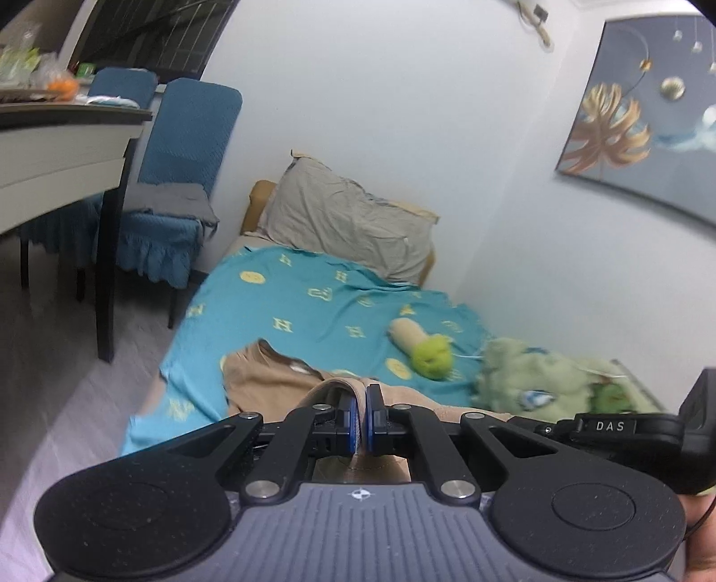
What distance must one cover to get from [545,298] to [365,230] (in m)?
0.746

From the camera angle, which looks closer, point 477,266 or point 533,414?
point 533,414

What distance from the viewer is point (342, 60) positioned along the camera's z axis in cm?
112.4

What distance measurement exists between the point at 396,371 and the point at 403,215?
0.809 m

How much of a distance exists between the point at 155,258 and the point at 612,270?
5.053 ft

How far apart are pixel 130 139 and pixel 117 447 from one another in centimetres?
76.3

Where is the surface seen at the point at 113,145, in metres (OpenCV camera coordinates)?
(-0.536, -0.358, 0.505)

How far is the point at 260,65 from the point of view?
1081mm

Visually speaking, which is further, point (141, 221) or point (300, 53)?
point (300, 53)

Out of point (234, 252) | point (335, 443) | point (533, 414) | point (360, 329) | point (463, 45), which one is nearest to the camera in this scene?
point (335, 443)

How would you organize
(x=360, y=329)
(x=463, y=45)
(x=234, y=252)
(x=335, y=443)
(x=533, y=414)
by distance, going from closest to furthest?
1. (x=335, y=443)
2. (x=533, y=414)
3. (x=360, y=329)
4. (x=234, y=252)
5. (x=463, y=45)

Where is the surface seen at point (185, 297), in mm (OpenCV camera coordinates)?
(-761, -61, 1309)

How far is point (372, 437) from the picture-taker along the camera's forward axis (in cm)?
10.4

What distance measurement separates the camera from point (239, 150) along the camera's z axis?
1241mm

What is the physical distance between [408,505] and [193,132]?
1.503 meters

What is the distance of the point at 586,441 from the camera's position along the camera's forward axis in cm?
15.5

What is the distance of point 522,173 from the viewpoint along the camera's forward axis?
4.639 feet

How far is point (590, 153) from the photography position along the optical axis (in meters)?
0.990

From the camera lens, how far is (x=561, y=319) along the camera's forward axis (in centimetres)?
104.7

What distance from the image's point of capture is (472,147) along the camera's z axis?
1.381m

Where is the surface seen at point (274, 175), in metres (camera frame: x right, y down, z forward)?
(-0.368, -0.580, 1.308)

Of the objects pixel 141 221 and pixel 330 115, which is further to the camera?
pixel 330 115

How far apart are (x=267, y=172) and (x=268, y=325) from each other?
88.4cm
